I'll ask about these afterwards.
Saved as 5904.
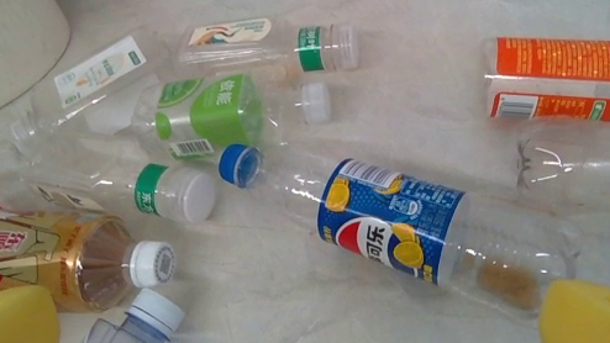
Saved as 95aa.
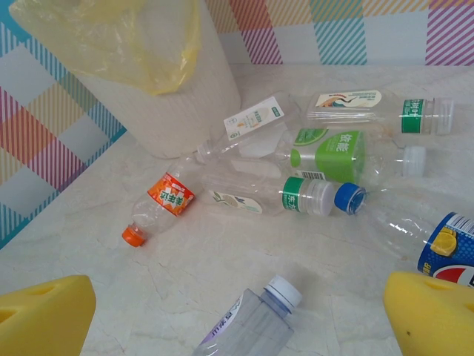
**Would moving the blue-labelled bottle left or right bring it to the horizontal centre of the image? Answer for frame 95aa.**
Left.

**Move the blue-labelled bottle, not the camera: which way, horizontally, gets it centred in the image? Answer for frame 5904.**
Left.

